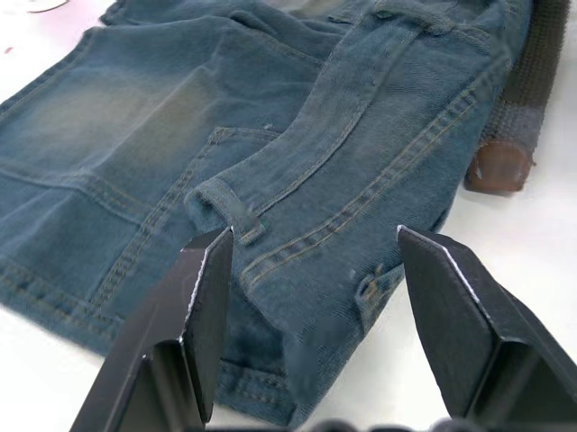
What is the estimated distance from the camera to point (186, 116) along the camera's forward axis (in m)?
0.26

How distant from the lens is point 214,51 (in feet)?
0.96

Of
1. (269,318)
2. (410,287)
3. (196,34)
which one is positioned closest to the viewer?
(410,287)

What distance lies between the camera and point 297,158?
203mm

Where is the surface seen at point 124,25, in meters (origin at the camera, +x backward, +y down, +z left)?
(-0.364, -0.194, 0.169)

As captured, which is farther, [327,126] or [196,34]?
[196,34]

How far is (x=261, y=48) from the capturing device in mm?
287

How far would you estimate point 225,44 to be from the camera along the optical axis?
29.2cm

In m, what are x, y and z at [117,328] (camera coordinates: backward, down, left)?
(-0.167, 0.054, 0.081)

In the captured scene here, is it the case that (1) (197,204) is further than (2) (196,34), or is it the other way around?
(2) (196,34)

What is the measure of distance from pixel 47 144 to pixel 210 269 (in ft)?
0.87

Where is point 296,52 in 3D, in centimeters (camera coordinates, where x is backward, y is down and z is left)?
(-28.0, -12.7, -0.6)

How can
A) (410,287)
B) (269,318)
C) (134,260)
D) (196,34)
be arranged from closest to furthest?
(410,287)
(269,318)
(134,260)
(196,34)

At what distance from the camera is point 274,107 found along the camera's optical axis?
0.806 ft

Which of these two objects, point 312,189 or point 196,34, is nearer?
point 312,189

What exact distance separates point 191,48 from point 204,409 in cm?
30.6

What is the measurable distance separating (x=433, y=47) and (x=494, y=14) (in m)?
0.06

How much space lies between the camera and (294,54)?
279mm

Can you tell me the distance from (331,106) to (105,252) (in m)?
0.16

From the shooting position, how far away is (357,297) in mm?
142

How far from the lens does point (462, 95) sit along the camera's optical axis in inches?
7.64

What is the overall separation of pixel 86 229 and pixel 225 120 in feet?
0.37

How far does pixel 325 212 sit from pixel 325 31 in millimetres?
204
